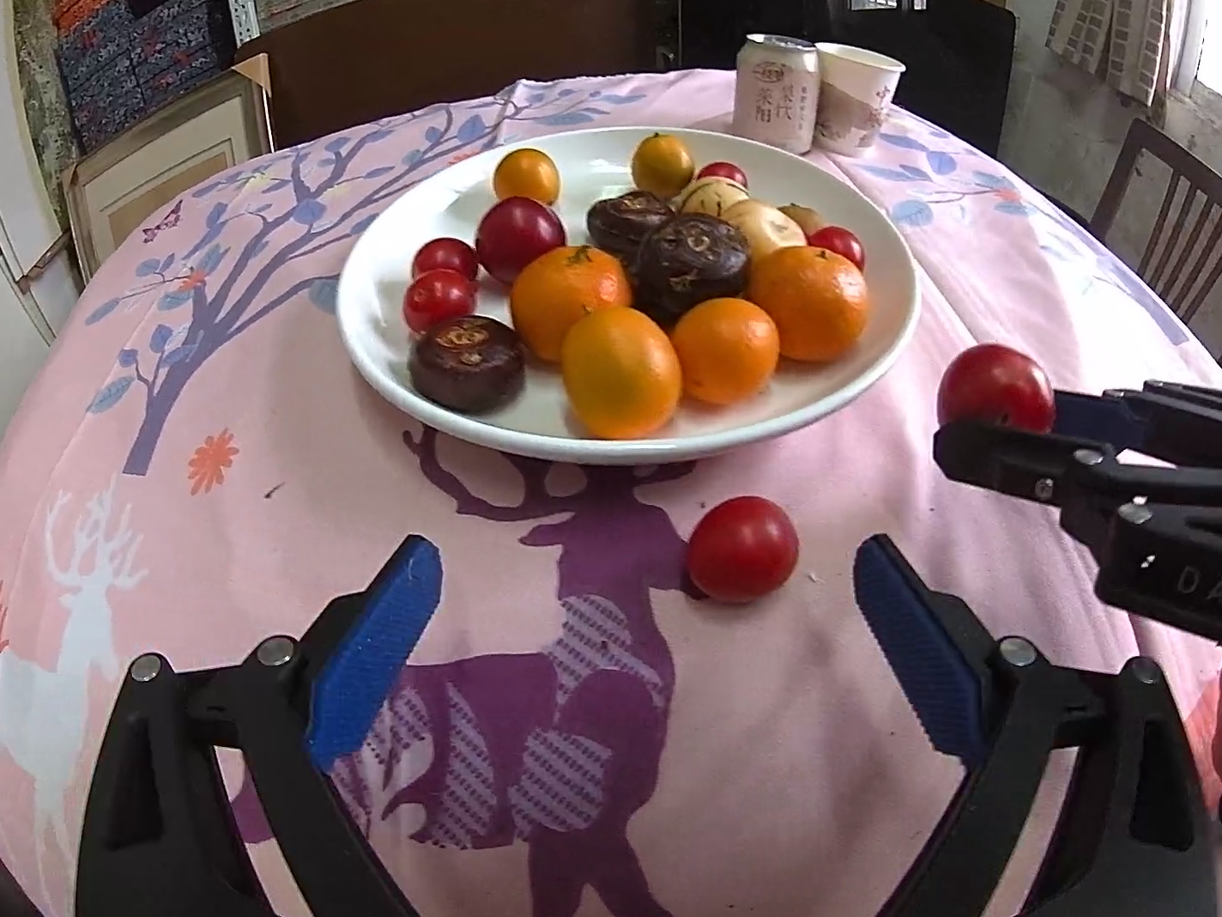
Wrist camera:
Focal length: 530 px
Prompt: Would you say the small red tomato is wider than 5.3 cm? Yes or no?
Response: no

Prompt: whats closer to the camera the plate or the small red tomato
Response: the small red tomato

